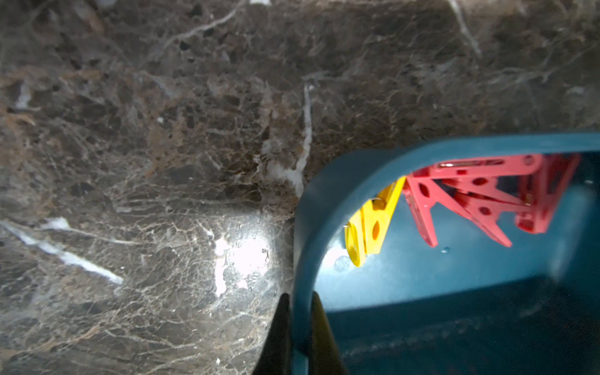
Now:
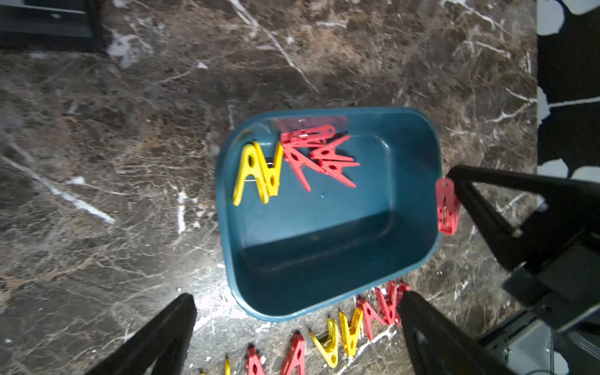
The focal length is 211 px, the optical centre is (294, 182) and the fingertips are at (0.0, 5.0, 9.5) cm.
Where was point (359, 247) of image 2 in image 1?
[495, 330]
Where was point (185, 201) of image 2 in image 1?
[226, 252]
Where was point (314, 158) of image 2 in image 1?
[456, 189]
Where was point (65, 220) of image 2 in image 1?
[51, 279]
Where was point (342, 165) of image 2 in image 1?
[501, 209]
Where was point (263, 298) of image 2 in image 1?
out of view
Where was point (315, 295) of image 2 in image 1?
out of view
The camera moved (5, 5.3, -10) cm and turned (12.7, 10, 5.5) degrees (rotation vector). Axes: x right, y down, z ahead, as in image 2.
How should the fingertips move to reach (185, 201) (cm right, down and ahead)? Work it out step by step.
Same point in image 1: (226, 252)
Lens distortion: small
With the camera's turn undone = (226, 252) rotated by (-12.7, -10, -5.5) degrees = (183, 327)
Shift in y = 327 - 201 = 126 px
Pixels from centre = 327 - 182 = 145 px
Depth = (focal length · move down - pixels from centre · move ahead) / shift = (211 · 5.3 - 145 · (-10)) / 126 = (1118.3 - (-1450)) / 126 = 2568.3 / 126 = 20.4 cm
Right of the camera ≈ -10.6 cm
Down from the camera ≈ 1.7 cm
From the fingertips = (right, down, depth) - fingertips = (-10.6, 1.7, 20.4) - (0.0, 5.0, 9.5) = (-10.6, -3.3, 10.9) cm
Would the fingertips close on that exact spot? no
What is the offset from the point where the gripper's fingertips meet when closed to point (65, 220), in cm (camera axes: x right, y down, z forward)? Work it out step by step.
Same point in image 1: (51, 279)
Lens distortion: small
With the camera's turn undone = (51, 279) rotated by (-12.7, -10, -5.5) degrees = (-106, 427)
Shift in y = 427 - 220 = 207 px
Pixels from centre = 427 - 182 = 245 px
Depth = (focal length · move down - pixels from centre · move ahead) / shift = (211 · 5.3 - 245 · (-10)) / 207 = (1118.3 - (-2450)) / 207 = 3568.3 / 207 = 17.2 cm
Right of the camera ≈ -18.8 cm
Down from the camera ≈ 2.9 cm
From the fingertips = (right, down, depth) - fingertips = (-18.8, 2.9, 17.2) - (0.0, 5.0, 9.5) = (-18.8, -2.1, 7.7) cm
Would the fingertips close on that exact spot? no
